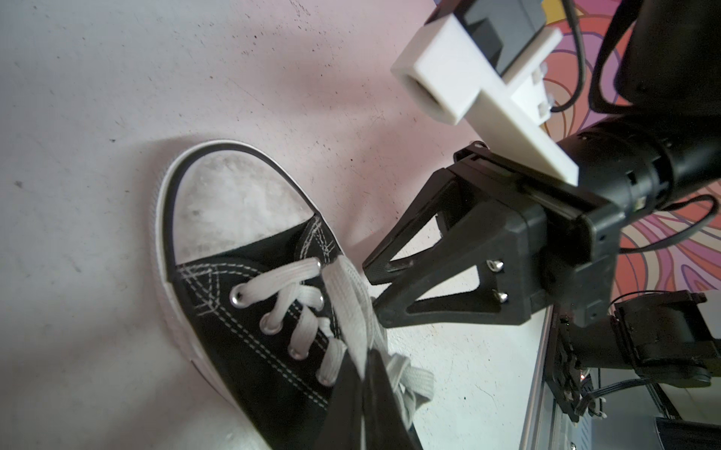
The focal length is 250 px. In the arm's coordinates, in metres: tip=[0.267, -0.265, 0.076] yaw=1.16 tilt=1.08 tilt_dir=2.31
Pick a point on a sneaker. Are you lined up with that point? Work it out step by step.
Sneaker: pixel (256, 267)
Where the gripper would land if it went straight down: (320, 363)
Gap right in the picture ≈ -0.037 m
Gap up in the picture ≈ 0.035 m
Picture right, in the arm's axes = (cos(yaw), sin(yaw)) = (cos(1.16), sin(1.16)) = (0.399, 0.917)
Picture up, in the arm's axes = (-sin(yaw), cos(yaw)) = (-0.917, 0.399)
Move = gap right * picture right + gap up * picture up = -0.037 * (0.399, 0.917) + 0.035 * (-0.917, 0.399) = (-0.047, -0.020) m
Goal = tip + move = (0.267, -0.265) + (-0.047, -0.020) = (0.220, -0.285) m
Length of the move = sqrt((-0.047)^2 + (-0.020)^2) = 0.051 m
Lined up (within 0.02 m)? 0.051 >= 0.02, so no
